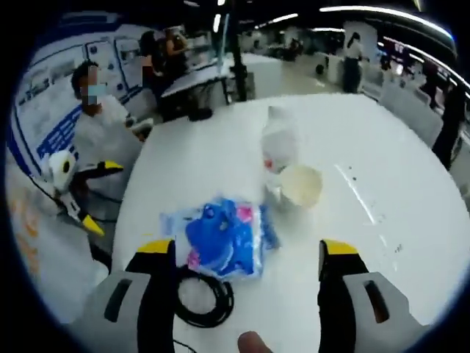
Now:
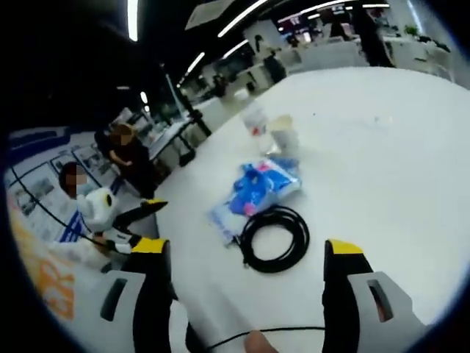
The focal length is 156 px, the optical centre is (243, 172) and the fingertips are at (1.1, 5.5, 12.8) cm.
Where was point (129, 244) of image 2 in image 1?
[78, 217]
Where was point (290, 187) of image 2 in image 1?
[243, 275]
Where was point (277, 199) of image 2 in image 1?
[220, 277]
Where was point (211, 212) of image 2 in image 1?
[169, 218]
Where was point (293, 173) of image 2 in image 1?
[263, 254]
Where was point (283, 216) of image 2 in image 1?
[219, 285]
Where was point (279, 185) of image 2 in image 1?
[237, 259]
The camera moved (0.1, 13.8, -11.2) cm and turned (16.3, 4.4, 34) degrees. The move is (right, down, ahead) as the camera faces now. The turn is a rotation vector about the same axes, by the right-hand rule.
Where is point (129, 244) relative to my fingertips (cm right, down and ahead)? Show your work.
In image 1: (78, 217)
Lens distortion: too large to triangulate
Estimated depth ≈ 18.7 cm
Right of the camera ≈ -18.9 cm
Down from the camera ≈ 12.0 cm
From the fingertips = (right, down, depth) - fingertips = (-18.9, 12.0, 18.7) - (1.1, 5.5, 12.8) = (-20.0, 6.5, 5.9) cm
Between the fingers? no
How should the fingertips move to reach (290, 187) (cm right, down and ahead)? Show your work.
In image 1: (243, 275)
Lens distortion: too large to triangulate
Estimated depth ≈ 24.5 cm
Right of the camera ≈ 7.7 cm
Down from the camera ≈ 2.4 cm
From the fingertips = (right, down, depth) - fingertips = (7.7, 2.4, 24.5) - (1.1, 5.5, 12.8) = (6.6, -3.1, 11.7) cm
Between the fingers? no
